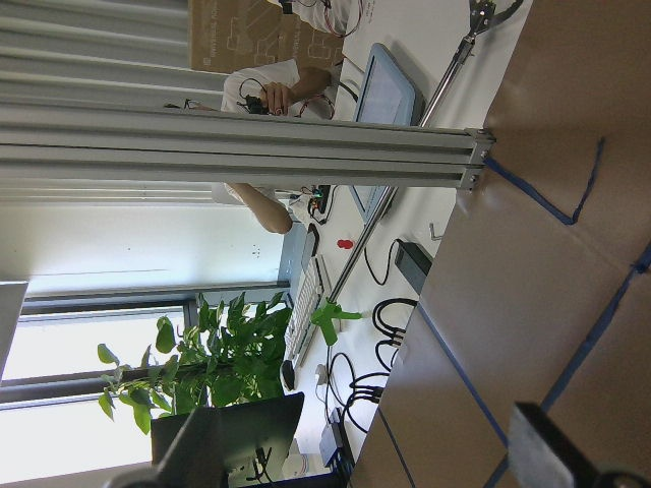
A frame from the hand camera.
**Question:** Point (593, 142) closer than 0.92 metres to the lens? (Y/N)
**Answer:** Y.

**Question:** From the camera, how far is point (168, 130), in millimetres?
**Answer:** 410 millimetres.

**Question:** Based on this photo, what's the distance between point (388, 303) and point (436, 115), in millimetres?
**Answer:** 315 millimetres.

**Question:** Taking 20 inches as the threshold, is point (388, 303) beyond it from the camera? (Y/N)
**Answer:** Y.

